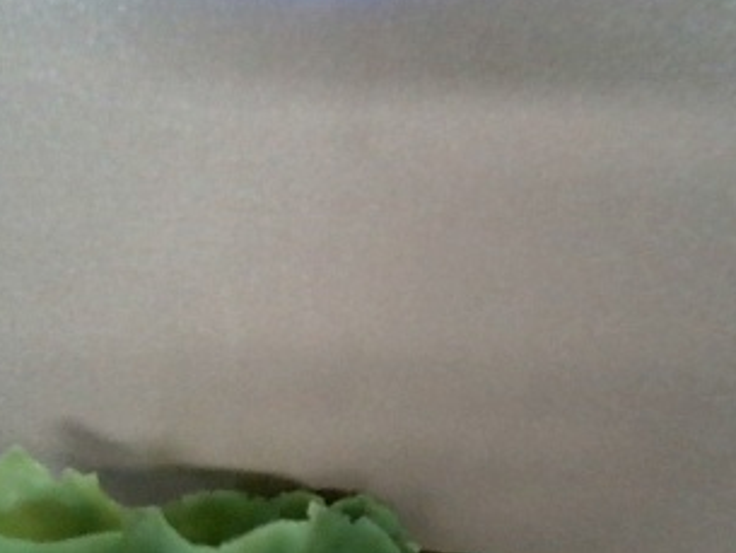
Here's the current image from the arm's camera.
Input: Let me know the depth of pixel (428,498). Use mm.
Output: 147
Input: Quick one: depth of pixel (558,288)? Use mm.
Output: 134
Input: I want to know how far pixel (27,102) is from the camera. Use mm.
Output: 127
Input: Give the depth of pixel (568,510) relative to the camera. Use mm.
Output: 148
